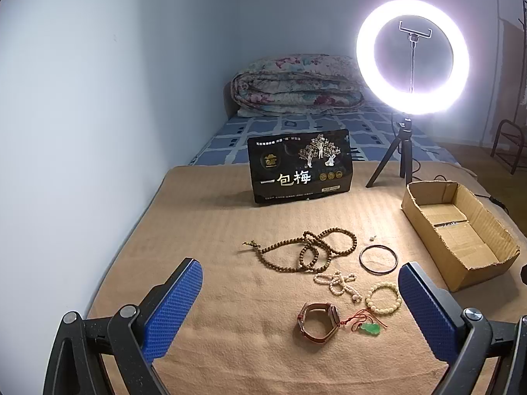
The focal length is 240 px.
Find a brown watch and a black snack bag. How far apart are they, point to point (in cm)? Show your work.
Brown watch: at (318, 321), depth ≈ 30.9 cm
Black snack bag: at (301, 167), depth ≈ 53.7 cm
Gap in the image plane ≈ 24.7 cm
Depth gap = 53.7 − 30.9 = 22.8 cm
Distance = √(gap in the image plane² + depth gap²) = √(24.7² + 22.8²) = 33.6 cm
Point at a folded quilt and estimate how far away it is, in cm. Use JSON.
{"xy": [297, 84], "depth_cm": 115.2}
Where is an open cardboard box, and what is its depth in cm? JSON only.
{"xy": [461, 229], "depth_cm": 44.5}
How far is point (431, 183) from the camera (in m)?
0.503
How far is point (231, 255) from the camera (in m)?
0.421
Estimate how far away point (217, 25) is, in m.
0.939
